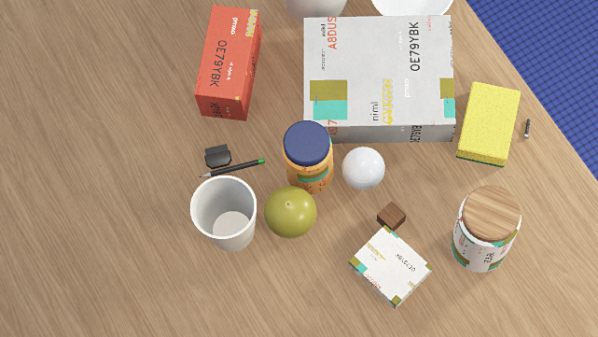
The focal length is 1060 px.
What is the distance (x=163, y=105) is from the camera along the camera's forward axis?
1472 mm

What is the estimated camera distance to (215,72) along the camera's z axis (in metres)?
1.405

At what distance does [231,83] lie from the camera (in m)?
1.398

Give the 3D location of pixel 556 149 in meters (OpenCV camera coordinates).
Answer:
(0.345, -0.025, 1.418)

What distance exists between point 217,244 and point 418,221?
266mm

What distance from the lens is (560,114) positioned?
2.328 metres

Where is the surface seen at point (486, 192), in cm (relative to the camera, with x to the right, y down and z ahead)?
(22.2, 2.9, 125.1)

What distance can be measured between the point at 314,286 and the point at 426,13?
0.420m

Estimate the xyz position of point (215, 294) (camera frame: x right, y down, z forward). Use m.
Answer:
(-0.109, 0.163, 1.374)

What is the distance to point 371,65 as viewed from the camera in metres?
1.408

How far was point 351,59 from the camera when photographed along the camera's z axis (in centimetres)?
141.3

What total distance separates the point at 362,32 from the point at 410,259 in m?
0.313

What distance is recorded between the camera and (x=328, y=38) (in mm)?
1425

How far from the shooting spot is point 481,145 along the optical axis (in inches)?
54.71

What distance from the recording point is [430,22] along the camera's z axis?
1425 millimetres

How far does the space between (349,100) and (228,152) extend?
179mm
